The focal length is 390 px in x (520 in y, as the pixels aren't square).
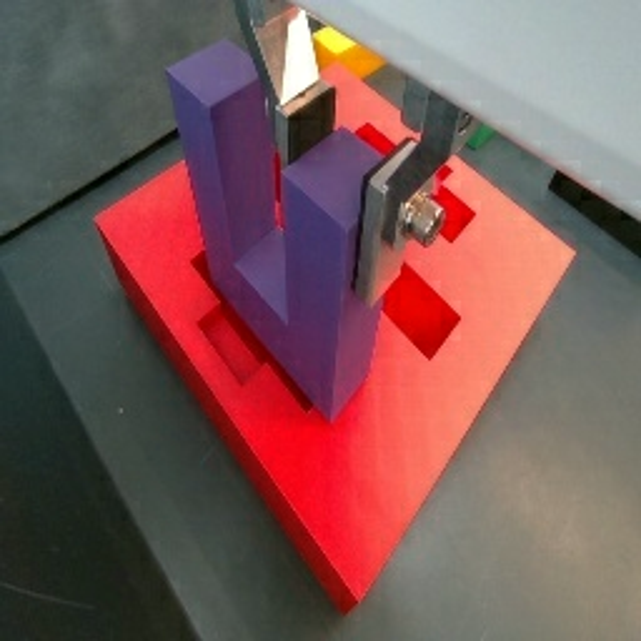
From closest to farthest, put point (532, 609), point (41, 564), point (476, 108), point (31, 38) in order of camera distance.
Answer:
point (476, 108) < point (41, 564) < point (532, 609) < point (31, 38)

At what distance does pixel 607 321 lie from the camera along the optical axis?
0.31 metres

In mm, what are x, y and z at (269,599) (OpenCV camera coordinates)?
(-24, 112, 210)

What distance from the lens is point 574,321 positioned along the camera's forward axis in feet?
1.01

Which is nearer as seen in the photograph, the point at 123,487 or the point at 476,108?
the point at 476,108

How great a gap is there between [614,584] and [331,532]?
0.18 meters

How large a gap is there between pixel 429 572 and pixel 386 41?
21.5cm

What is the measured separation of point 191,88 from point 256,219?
2.33 inches

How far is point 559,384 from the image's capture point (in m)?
0.28

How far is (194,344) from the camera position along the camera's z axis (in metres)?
0.21

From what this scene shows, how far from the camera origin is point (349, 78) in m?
0.34

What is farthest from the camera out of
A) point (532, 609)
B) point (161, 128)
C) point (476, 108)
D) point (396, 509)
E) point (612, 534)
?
point (161, 128)

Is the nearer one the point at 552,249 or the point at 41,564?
the point at 41,564

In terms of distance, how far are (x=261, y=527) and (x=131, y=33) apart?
0.33m

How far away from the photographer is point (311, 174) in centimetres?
13.5

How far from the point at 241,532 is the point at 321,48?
1.161 feet

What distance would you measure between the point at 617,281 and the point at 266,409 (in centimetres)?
31.7

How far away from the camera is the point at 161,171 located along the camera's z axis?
1.160ft

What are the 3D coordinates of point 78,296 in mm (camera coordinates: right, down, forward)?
(-173, -15, 288)

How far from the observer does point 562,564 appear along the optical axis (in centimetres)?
22.8

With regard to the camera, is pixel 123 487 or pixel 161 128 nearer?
pixel 123 487

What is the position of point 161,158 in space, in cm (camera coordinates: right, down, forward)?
(-14.0, -11.4, 36.1)

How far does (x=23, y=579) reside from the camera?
0.446ft
